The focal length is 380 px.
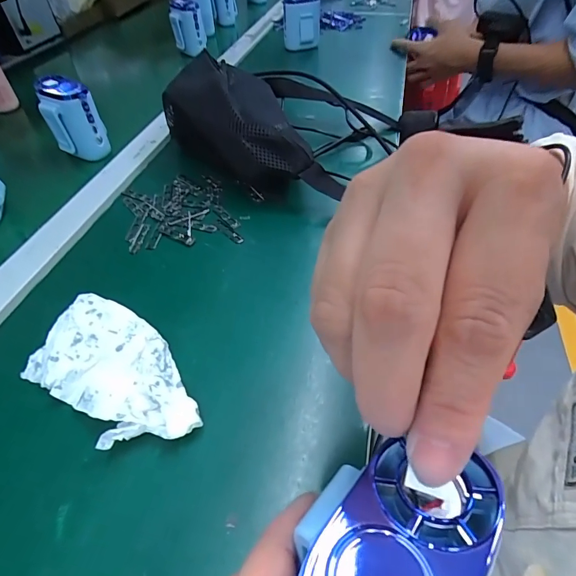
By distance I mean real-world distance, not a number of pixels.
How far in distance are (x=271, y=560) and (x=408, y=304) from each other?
0.085m

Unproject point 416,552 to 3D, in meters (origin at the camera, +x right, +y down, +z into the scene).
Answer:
(0.031, 0.065, 0.093)

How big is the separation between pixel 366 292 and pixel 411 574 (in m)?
0.067

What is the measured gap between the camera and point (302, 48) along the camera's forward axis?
73.1 cm

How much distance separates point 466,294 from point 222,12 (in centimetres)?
103.0

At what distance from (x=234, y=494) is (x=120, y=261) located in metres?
0.232

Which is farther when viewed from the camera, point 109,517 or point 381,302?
point 109,517

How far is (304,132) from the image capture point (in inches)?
19.56

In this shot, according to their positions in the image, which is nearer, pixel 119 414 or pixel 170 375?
pixel 119 414

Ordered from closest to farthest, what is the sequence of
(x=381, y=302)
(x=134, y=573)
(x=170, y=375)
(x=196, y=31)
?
(x=381, y=302)
(x=134, y=573)
(x=170, y=375)
(x=196, y=31)

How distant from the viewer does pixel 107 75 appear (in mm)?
1013

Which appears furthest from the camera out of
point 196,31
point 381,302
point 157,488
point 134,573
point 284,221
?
point 196,31

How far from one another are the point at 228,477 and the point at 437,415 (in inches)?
6.47

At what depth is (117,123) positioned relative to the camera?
1094 millimetres

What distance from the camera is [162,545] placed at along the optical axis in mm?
202

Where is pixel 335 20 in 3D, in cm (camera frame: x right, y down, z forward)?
(10.6, -59.7, 84.8)

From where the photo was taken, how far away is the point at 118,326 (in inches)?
11.49

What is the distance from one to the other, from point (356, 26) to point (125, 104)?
66.5 centimetres

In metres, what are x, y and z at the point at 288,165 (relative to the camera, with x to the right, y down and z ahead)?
(0.000, -0.122, 0.378)

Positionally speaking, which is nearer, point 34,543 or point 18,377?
point 34,543

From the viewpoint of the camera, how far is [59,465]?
0.755ft

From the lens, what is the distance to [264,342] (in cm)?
29.3

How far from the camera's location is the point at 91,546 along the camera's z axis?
0.660 ft
